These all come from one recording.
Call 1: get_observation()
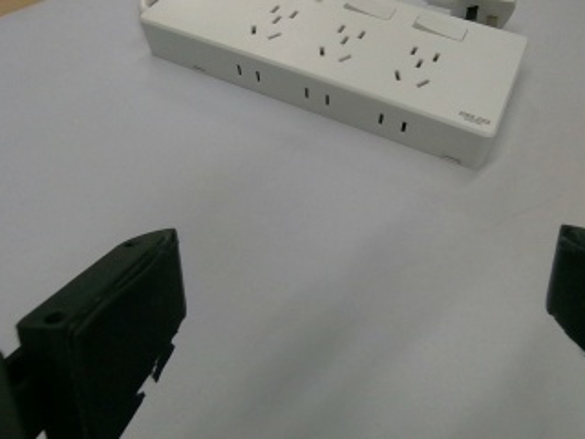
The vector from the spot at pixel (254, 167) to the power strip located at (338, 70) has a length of 0.07 metres.
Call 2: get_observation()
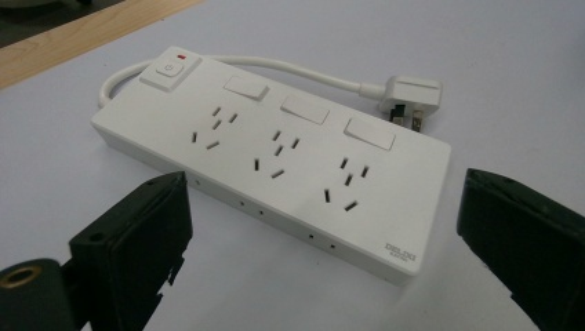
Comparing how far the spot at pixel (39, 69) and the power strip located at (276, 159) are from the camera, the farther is the spot at pixel (39, 69).
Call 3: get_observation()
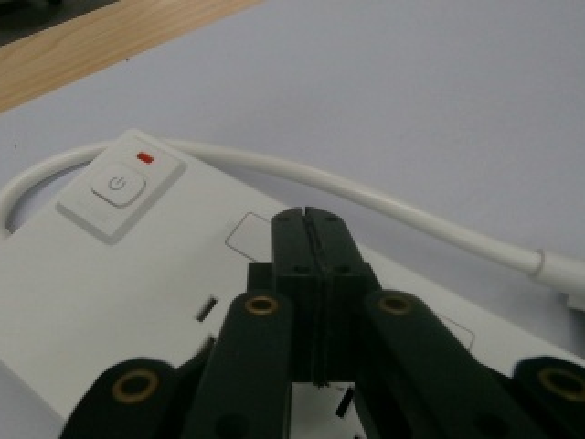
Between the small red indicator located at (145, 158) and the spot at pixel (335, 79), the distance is 0.11 metres.
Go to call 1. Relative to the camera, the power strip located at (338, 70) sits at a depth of 0.21 metres.
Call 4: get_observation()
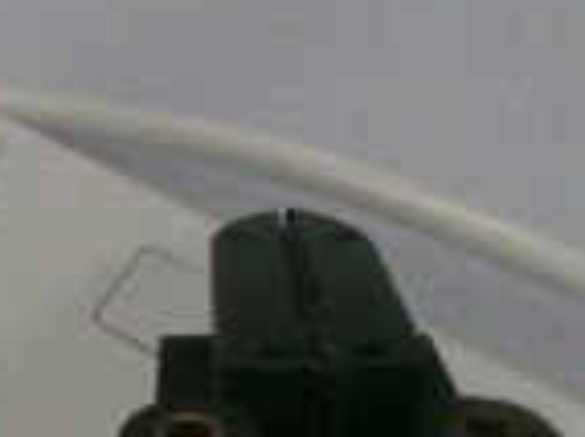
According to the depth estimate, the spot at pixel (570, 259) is 0.13 metres from the camera.
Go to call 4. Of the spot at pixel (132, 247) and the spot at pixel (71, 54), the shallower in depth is the spot at pixel (132, 247).
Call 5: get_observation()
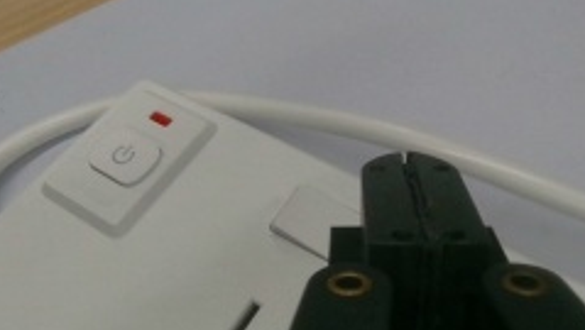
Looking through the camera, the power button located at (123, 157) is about 0.14 metres away.
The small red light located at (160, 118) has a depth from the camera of 0.15 metres.
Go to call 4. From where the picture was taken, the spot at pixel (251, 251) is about 0.10 metres away.
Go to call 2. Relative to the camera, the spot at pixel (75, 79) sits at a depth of 0.24 metres.
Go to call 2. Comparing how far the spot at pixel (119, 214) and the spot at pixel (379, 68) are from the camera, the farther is the spot at pixel (379, 68).
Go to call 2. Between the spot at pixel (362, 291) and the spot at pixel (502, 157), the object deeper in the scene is the spot at pixel (502, 157).
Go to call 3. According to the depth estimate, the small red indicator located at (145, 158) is 0.14 metres from the camera.
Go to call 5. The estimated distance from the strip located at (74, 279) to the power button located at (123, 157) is 0.03 metres.
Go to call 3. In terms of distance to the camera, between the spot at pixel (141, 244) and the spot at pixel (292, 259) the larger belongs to the spot at pixel (141, 244).
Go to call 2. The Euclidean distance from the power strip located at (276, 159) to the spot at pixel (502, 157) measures 0.16 metres.
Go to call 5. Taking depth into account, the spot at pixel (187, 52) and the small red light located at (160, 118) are 0.06 metres apart.
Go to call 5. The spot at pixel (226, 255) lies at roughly 0.12 metres from the camera.
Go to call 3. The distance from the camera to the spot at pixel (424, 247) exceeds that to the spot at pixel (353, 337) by 0.07 metres.
